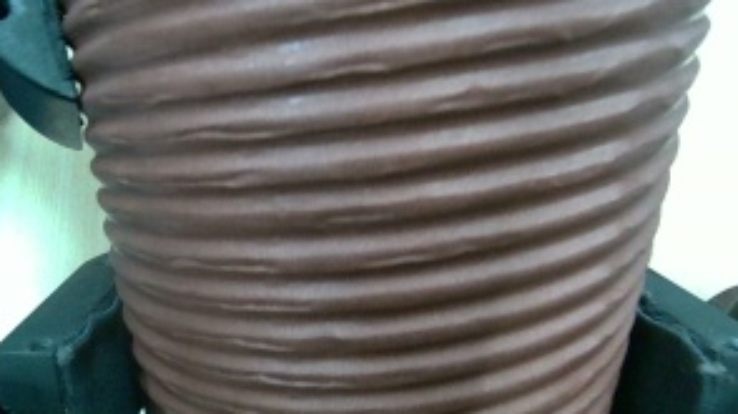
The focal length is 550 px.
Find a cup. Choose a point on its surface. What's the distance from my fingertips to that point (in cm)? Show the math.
Where the fingertips would meet: at (352, 279), depth ≈ 11.2 cm
Cup: at (382, 249), depth ≈ 4.9 cm
Ahead = object depth - fingertip depth = 4.9 - 11.2 = -6.3 cm
Right of the fingertips ≈ -0.2 cm
Down from the fingertips ≈ -0.6 cm
Straight-line distance = √(ahead² + right² + down²) = √((-6.3)² + (-0.2)² + (-0.6)²) = 6.3 cm
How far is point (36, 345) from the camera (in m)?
0.064
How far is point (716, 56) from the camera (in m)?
0.299
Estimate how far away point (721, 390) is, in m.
0.063
